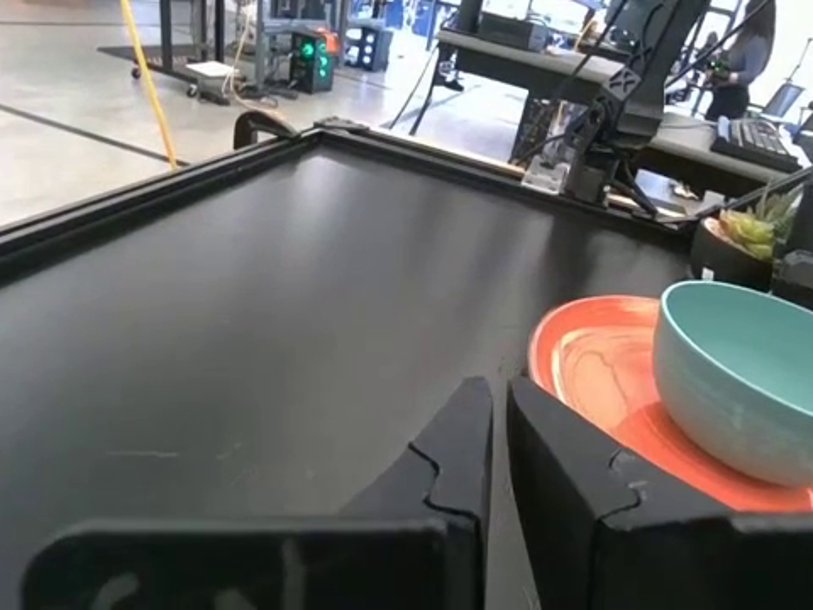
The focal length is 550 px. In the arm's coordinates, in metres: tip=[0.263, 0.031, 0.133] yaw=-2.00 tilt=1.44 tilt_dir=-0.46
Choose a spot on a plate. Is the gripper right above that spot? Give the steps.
Plate: pixel (585, 366)
Spot straight below the gripper: below the picture
Error right in the picture: about 0.108 m
Error up in the picture: about 0.223 m
Picture right, in the arm's axes = (cos(yaw), sin(yaw)) = (cos(-2.00), sin(-2.00)) = (-0.416, -0.909)
Picture up, in the arm's axes = (-sin(yaw), cos(yaw)) = (0.909, -0.416)
Move = error right * picture right + error up * picture up = 0.108 * (-0.416, -0.909) + 0.223 * (0.909, -0.416) = (0.158, -0.191) m
New position = tip + move = (0.263, 0.031) + (0.158, -0.191) = (0.421, -0.160) m
Length of the move = sqrt(0.158^2 + (-0.191)^2) = 0.248 m
Lined up (within 0.02 m)? 0.248 >= 0.02, so no
